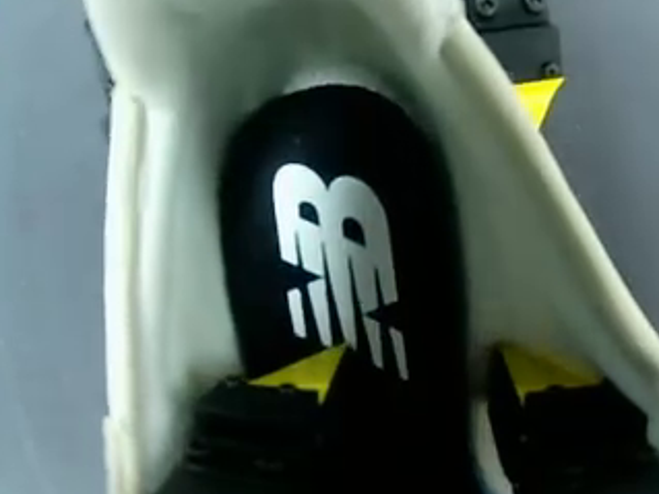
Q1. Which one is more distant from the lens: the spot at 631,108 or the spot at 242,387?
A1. The spot at 631,108

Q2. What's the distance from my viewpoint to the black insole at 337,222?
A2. 105 millimetres

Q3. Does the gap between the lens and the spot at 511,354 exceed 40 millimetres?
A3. Yep

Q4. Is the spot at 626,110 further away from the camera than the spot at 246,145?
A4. Yep

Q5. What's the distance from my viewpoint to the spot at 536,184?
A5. 63 millimetres

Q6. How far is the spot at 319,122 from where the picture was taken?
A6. 102 millimetres

